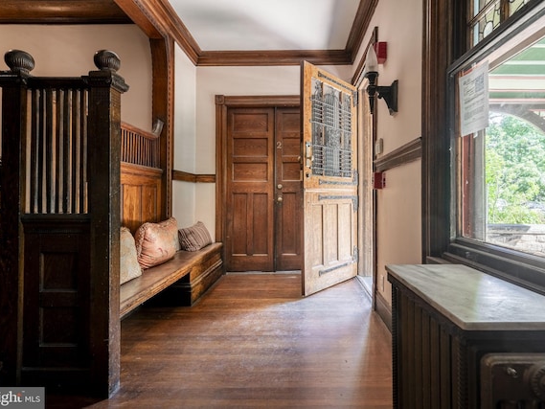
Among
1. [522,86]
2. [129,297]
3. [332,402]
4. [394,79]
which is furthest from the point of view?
[394,79]

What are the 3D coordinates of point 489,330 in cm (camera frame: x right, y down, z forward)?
(44, 25, 60)

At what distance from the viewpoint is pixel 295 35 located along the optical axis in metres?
3.45

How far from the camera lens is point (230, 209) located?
3962 millimetres

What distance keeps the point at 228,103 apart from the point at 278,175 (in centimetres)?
109

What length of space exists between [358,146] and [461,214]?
2325 millimetres

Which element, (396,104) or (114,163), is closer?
(114,163)

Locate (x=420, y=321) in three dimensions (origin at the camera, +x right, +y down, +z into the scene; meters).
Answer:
(0.43, 0.34, 0.89)

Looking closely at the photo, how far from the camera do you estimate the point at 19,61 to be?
151 cm

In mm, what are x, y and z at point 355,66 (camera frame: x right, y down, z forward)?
(982, -1621, 3595)

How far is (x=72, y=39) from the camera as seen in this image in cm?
343

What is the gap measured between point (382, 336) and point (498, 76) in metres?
1.63

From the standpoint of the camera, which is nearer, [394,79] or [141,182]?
[394,79]

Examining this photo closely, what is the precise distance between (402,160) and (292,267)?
237cm

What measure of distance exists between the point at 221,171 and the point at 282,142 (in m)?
0.85

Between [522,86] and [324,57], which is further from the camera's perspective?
[324,57]

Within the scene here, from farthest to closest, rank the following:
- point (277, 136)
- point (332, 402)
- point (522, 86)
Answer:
1. point (277, 136)
2. point (332, 402)
3. point (522, 86)

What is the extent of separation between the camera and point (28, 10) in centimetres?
324

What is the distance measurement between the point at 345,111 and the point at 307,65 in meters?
0.72

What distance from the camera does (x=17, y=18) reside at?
134 inches

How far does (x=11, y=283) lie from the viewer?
4.92 ft

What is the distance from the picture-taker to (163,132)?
3.20m

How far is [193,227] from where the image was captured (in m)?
3.54
